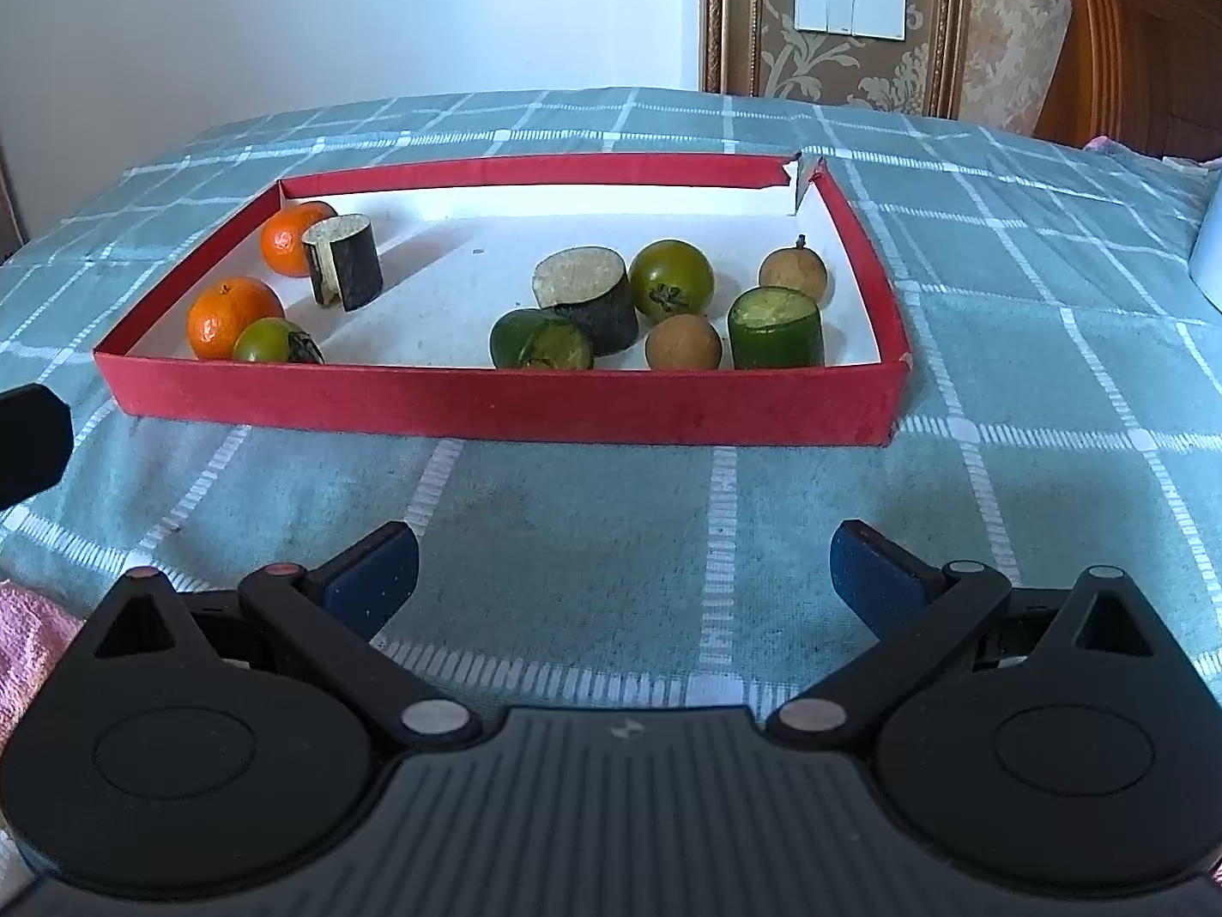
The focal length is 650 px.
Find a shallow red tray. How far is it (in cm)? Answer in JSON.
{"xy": [448, 215], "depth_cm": 34.6}
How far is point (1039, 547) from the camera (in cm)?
16.5
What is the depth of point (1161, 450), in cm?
19.3
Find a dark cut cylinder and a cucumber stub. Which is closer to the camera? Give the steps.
Dark cut cylinder: pixel (342, 258), depth ~ 25.9 cm
Cucumber stub: pixel (771, 324), depth ~ 20.8 cm
Compare the depths: 20.8 < 25.9
Answer: cucumber stub
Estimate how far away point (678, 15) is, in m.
0.80
